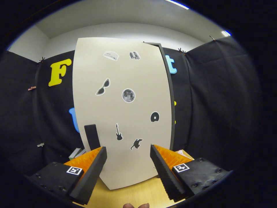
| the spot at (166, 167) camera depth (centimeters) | 7.7 |
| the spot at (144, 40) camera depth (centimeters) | 97.6 |
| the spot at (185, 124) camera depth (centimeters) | 112.2 |
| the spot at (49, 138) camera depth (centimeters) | 59.1 |
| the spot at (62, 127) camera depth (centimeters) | 69.0 |
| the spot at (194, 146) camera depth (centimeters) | 101.0 |
